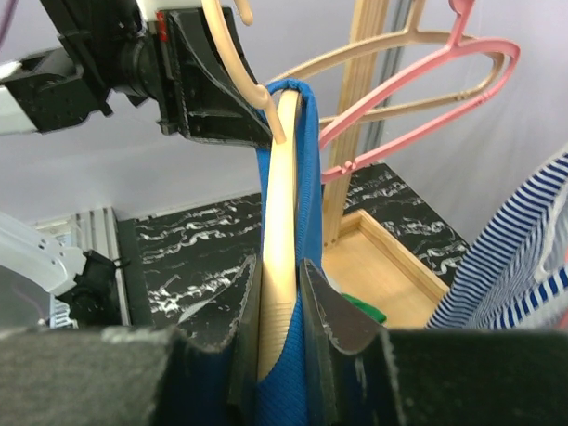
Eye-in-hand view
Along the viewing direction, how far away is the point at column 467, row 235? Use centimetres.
84.2 centimetres
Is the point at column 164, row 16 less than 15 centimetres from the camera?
no
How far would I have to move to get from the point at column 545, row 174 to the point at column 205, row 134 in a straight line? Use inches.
16.0 inches
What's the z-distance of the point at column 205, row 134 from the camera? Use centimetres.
31.3 centimetres
